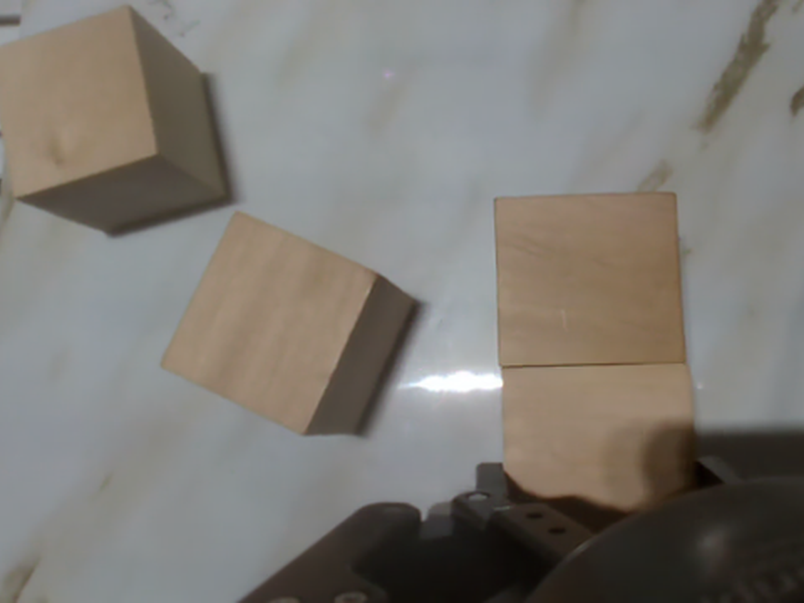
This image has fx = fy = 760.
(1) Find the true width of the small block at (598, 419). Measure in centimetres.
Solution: 4.9 centimetres
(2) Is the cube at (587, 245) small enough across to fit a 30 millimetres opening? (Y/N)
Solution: N
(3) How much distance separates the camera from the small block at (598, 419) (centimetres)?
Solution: 20.0 centimetres
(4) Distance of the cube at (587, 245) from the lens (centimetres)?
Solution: 20.7 centimetres
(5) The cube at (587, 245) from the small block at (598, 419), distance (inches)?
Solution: 1.9 inches
